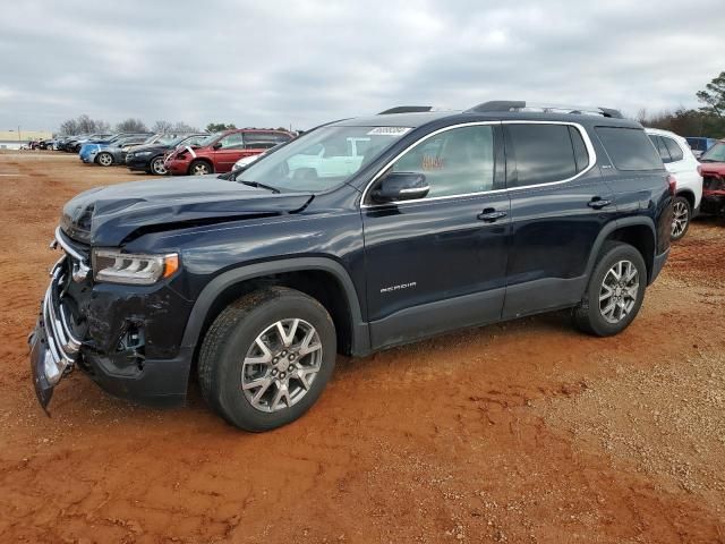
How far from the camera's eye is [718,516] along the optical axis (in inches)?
109

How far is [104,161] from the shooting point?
27.3m

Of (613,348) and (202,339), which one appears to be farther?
(613,348)

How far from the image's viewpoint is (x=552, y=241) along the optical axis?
4391 mm

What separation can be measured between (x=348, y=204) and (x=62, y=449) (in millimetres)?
2144

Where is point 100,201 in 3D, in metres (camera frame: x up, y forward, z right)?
(0.41, 3.35, -1.54)

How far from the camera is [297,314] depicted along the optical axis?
3297mm

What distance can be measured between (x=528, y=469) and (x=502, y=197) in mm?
1905

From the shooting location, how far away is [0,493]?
2814mm

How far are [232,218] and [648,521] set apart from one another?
2607 millimetres

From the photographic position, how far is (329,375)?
139 inches

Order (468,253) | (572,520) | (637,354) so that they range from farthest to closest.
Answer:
(637,354) → (468,253) → (572,520)

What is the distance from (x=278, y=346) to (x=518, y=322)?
2871 mm

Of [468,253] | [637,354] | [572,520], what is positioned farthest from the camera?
[637,354]

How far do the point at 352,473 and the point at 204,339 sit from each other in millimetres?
1086

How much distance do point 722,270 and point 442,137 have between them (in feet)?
18.8

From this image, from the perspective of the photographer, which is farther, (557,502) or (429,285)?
(429,285)

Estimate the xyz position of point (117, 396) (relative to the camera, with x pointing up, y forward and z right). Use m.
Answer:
(-0.67, 3.09, -1.33)

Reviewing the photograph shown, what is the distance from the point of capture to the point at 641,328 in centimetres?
536

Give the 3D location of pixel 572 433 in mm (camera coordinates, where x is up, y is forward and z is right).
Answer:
(-977, 3463, 1271)

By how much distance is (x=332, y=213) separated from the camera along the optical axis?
3447 millimetres

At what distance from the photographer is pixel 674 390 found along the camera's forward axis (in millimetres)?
4062

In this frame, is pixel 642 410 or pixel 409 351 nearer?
pixel 642 410
